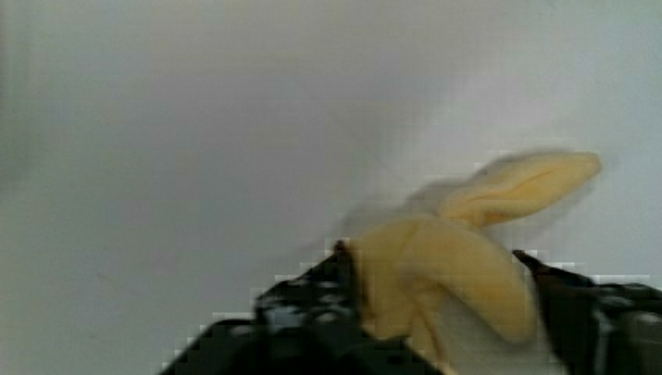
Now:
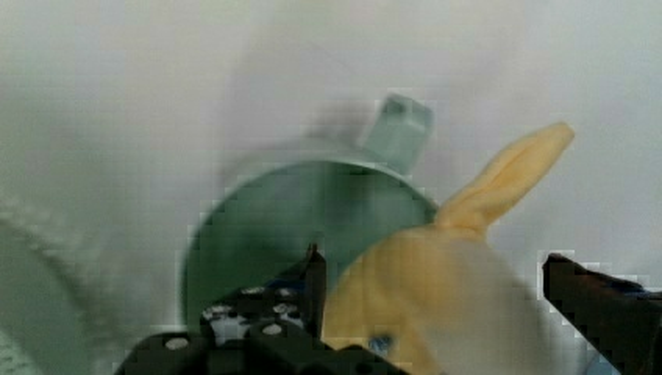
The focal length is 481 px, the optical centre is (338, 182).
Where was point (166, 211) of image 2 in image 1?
out of view
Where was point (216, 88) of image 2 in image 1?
out of view
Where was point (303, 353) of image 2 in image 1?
on the gripper
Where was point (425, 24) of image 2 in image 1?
out of view
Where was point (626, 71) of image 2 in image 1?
out of view
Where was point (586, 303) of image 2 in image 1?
on the gripper
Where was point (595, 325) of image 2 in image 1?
on the gripper
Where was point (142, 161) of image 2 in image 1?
out of view
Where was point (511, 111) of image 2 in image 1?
out of view
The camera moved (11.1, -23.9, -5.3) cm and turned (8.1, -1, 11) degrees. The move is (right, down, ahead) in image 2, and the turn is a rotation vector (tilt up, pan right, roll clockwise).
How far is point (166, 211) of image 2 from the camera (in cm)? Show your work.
Match in image 1: out of view, so can't triangulate
Depth by eye ≈ 25.6 cm
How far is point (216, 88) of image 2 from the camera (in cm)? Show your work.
Match in image 1: out of view, so can't triangulate
Depth by eye ≈ 25.3 cm
